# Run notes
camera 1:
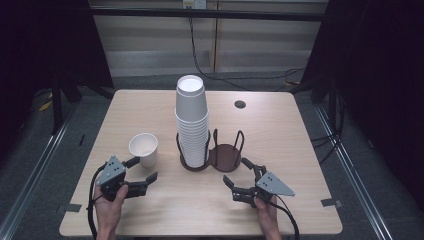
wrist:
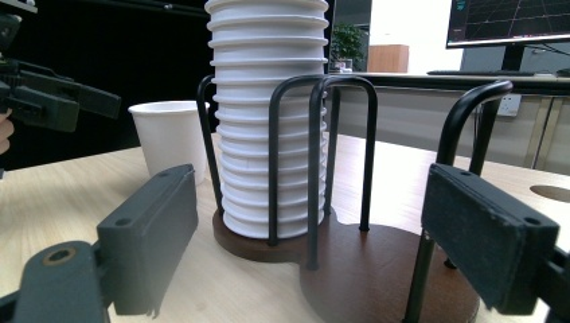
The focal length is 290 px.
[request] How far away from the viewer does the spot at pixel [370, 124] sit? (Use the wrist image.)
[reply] 20.6 centimeters
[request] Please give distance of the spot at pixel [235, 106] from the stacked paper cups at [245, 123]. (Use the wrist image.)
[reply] 1.3 centimeters
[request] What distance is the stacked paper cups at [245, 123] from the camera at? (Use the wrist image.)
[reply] 19.2 centimeters
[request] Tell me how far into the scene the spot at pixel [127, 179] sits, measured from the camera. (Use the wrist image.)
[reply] 36.9 centimeters
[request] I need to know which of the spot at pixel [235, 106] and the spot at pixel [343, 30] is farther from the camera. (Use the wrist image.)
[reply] The spot at pixel [343, 30]
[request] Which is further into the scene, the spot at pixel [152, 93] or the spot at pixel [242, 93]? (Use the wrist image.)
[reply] The spot at pixel [152, 93]
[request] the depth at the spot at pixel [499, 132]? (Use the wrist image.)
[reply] 123.5 centimeters
